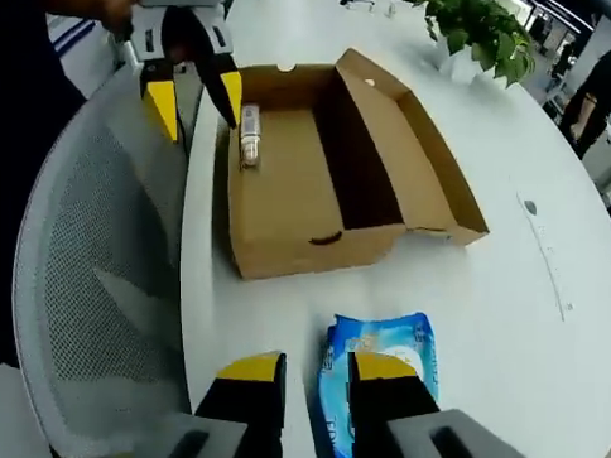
Q1. Depth reading at point (474, 191)?
A1. Around 0.381 metres

Q2. Depth reading at point (349, 68)?
A2. Around 0.370 metres

Q3. Depth reading at point (327, 307)?
A3. Around 0.278 metres

Q4. Depth reading at point (193, 143)?
A4. Around 0.379 metres

Q5. Depth reading at point (356, 258)?
A5. Around 0.271 metres

Q6. Depth reading at point (317, 444)?
A6. Around 0.203 metres

Q7. How far is point (189, 162) from me, looking through this camera?
A7. Around 0.361 metres

